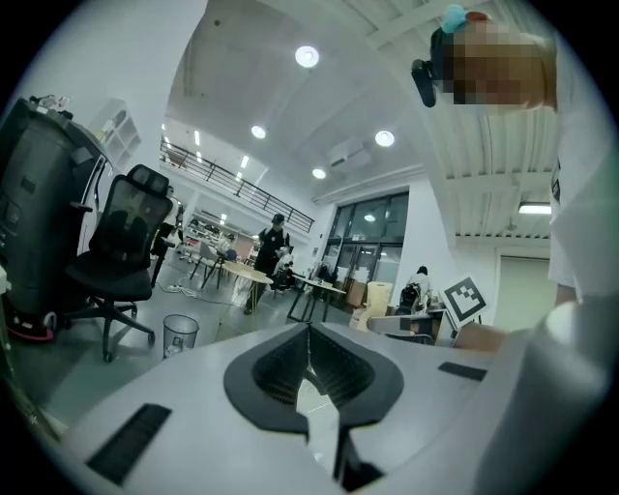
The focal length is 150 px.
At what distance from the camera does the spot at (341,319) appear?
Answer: 11.4 ft
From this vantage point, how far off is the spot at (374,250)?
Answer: 15.1 ft
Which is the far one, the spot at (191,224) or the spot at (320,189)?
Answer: the spot at (320,189)
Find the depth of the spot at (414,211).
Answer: 11.7 ft
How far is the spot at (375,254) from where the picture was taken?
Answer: 14.8 ft
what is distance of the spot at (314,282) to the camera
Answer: 7.1 ft
